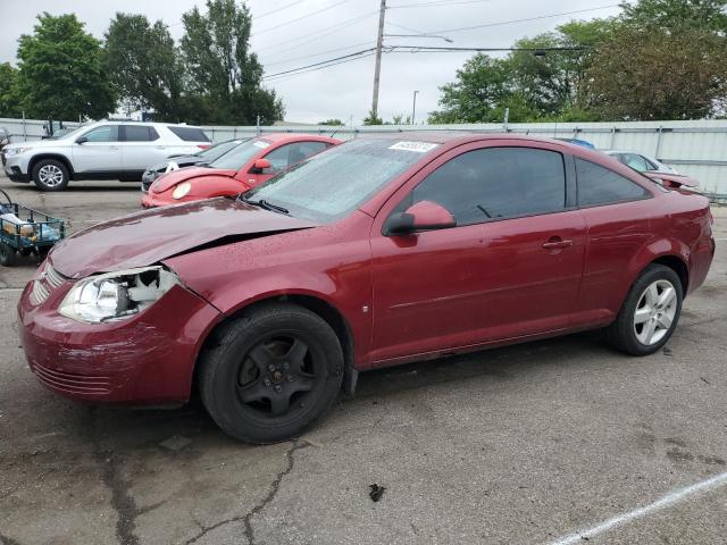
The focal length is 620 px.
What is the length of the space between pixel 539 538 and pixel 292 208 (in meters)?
2.16

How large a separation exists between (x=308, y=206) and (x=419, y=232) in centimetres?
69

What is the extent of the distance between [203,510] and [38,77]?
58.7 m

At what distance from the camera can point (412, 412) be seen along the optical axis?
3.49 meters

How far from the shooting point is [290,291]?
295cm

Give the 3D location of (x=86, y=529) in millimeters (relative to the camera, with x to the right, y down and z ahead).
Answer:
(-1084, 1008, 2412)

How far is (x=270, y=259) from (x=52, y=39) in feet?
197

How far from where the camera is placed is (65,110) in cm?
5288

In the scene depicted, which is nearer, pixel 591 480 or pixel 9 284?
pixel 591 480

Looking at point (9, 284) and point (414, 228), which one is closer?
point (414, 228)

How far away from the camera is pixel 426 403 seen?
3.62 metres

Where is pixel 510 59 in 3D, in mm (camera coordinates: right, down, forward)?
(13901, -20127, 58188)

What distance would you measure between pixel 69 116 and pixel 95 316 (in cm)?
5770

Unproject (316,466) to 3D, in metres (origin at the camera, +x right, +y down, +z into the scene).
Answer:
(-0.22, 0.92, 2.92)

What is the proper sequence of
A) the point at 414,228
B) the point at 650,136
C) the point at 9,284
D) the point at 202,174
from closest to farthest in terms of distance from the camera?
the point at 414,228 → the point at 9,284 → the point at 202,174 → the point at 650,136

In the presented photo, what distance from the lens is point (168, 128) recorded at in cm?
1520

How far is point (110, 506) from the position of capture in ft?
8.40

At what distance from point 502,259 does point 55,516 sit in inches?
101

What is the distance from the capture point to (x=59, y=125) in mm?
26953

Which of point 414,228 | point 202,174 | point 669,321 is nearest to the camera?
point 414,228

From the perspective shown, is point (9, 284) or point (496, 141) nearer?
point (496, 141)

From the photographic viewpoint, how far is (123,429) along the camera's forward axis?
126 inches

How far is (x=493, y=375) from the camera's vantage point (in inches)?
161
